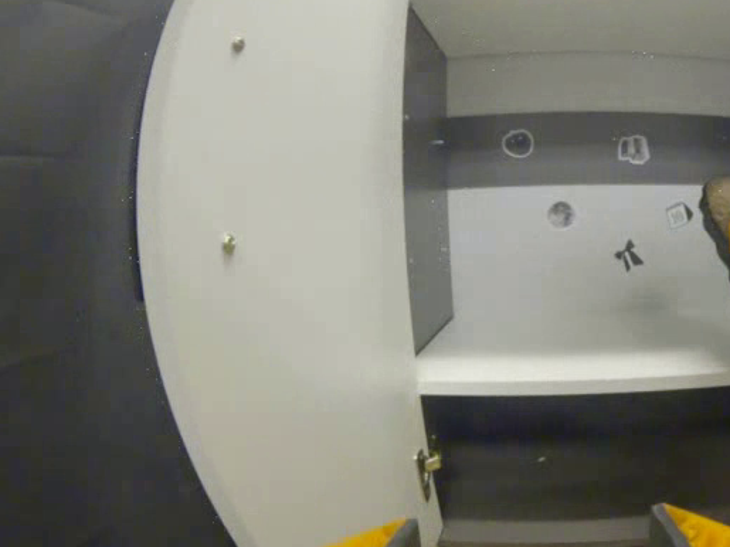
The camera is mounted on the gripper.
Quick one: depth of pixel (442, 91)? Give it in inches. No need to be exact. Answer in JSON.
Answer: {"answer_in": 23}
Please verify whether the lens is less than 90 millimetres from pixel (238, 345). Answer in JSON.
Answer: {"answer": false}
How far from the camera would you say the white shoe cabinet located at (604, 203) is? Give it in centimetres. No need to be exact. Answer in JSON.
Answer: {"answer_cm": 55}
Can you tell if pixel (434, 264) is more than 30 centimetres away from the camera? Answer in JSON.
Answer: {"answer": true}
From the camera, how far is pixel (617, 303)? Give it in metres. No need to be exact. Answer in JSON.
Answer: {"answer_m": 0.56}
